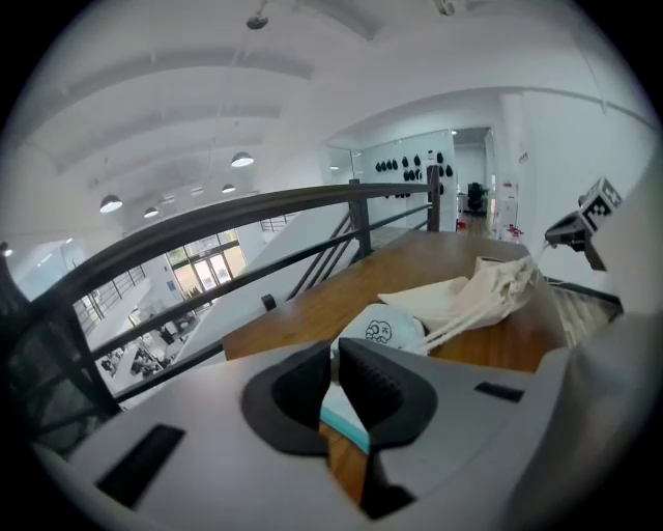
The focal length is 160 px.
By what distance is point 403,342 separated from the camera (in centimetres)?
18.2

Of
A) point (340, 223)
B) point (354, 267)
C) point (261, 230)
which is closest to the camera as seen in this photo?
point (354, 267)

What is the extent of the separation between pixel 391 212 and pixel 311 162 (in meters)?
2.52

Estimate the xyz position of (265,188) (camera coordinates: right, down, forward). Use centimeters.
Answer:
(-251.7, -285.4, 529.9)

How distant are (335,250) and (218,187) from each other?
5569 millimetres

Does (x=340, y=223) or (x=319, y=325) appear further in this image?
(x=340, y=223)

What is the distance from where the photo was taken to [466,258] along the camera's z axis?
0.44 metres

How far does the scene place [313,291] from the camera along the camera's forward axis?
0.42 m

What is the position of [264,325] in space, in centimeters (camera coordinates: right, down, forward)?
(-15.4, 14.0, 32.6)

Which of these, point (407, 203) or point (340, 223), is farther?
point (407, 203)

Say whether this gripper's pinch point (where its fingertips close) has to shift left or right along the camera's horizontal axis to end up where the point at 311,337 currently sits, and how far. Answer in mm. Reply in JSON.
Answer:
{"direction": "left", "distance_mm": 48}

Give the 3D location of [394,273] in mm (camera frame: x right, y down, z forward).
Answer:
(183, 28, 444)

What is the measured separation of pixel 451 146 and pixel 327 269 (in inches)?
145.86

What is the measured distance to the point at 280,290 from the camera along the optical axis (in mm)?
2131

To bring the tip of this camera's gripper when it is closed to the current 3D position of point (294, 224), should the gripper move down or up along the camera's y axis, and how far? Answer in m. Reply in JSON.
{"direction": "up", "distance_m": 0.611}

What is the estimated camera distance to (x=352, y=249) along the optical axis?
2.94m

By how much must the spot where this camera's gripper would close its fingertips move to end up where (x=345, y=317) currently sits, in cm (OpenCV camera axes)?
(1.9, 5.8, 20.1)

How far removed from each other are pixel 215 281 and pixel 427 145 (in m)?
9.39

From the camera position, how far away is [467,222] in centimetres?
378.7

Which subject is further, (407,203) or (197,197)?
(197,197)

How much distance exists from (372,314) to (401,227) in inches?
174.40

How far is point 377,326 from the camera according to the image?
0.673ft

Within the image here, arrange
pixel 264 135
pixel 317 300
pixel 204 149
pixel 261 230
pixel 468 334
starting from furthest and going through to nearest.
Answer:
pixel 261 230 → pixel 264 135 → pixel 204 149 → pixel 317 300 → pixel 468 334

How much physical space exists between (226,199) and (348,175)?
4793mm

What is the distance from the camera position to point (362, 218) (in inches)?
30.75

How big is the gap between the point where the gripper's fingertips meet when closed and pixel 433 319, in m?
0.21

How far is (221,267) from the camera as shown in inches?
261.95
